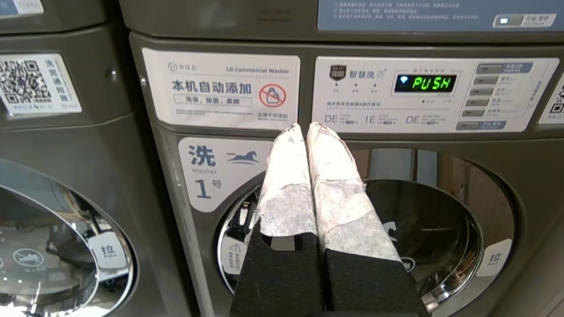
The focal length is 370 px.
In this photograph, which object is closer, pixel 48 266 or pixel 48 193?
pixel 48 193

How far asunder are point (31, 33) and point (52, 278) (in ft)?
1.74

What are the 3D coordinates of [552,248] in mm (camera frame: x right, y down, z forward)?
(533, 177, 735)

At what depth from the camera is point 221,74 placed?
17.23 inches

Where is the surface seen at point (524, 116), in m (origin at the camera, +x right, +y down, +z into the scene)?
(0.313, -0.055, 0.479)

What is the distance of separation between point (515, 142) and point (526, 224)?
0.722 ft

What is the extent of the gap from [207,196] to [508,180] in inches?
18.22

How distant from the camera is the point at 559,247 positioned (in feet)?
2.38

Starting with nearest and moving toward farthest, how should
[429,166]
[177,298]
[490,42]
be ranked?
[490,42] → [429,166] → [177,298]

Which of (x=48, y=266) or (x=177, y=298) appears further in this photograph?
(x=177, y=298)

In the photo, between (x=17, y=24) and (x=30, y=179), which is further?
(x=30, y=179)

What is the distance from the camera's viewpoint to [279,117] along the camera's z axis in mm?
471

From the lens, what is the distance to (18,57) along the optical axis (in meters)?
0.44

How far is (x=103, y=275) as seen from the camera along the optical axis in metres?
0.72

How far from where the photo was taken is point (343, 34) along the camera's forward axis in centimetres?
39.7

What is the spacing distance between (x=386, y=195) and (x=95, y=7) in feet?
1.57

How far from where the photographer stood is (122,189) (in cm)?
59.7

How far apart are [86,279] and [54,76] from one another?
1.509 ft

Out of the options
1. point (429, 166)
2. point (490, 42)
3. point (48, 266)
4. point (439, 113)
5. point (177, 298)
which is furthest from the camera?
point (177, 298)

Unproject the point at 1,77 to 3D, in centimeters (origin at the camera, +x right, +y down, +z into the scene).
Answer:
(-35.7, -10.3, 45.6)

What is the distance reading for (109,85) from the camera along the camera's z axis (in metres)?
0.49

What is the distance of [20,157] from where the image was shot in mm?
534

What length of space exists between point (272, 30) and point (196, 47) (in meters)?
0.09
